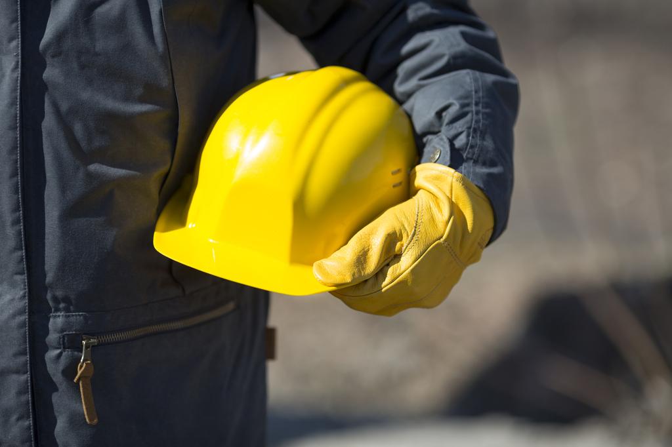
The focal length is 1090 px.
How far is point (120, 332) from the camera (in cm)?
100.0
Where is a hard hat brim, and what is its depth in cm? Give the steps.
Pixel: (228, 255)
Endpoints: (157, 223), (334, 289)
Size in the image = √((334 - 157)² + (289 - 223)²) = 189 px
Physical size ≈ 17.8 cm
Distance from the camera = focal length × physical size / size in the image = 1090 × 17.8 / 189 = 102.7 cm
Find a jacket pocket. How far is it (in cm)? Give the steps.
Pixel: (125, 337)
Endpoints: (74, 379), (233, 301)
Size in the image = √((233 - 74)² + (379 - 301)²) = 177 px
Physical size ≈ 16.2 cm
Distance from the camera = focal length × physical size / size in the image = 1090 × 16.2 / 177 = 99.8 cm
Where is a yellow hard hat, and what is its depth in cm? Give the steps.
Pixel: (289, 179)
Endpoints: (180, 261), (394, 101)
Size in the image = √((394 - 180)² + (261 - 101)²) = 267 px
Physical size ≈ 25.4 cm
Distance from the camera = focal length × physical size / size in the image = 1090 × 25.4 / 267 = 103.7 cm
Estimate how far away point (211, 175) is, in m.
1.038
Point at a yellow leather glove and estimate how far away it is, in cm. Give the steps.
Pixel: (413, 246)
Endpoints: (342, 300), (482, 193)
Size in the image = √((482 - 342)² + (300 - 193)²) = 176 px
Physical size ≈ 16.4 cm
Distance from the camera = focal length × physical size / size in the image = 1090 × 16.4 / 176 = 101.6 cm
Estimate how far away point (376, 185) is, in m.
1.041
